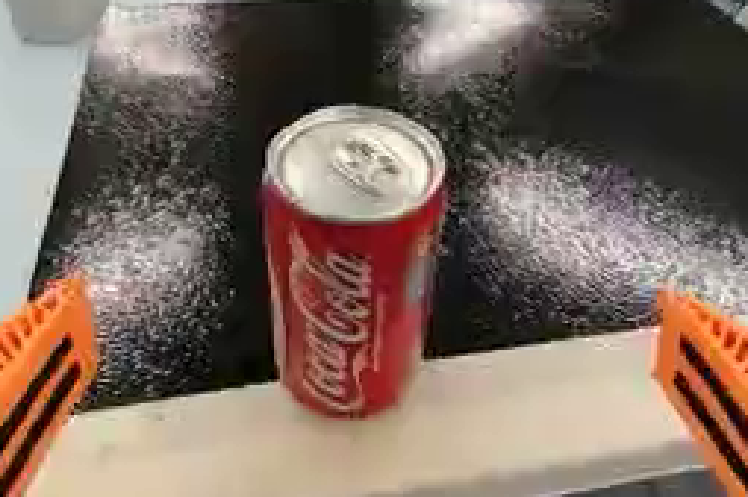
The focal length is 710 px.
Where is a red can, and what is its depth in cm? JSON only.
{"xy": [351, 172], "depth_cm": 21.2}
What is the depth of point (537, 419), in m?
0.262
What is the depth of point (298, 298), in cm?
22.4
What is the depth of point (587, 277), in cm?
32.0
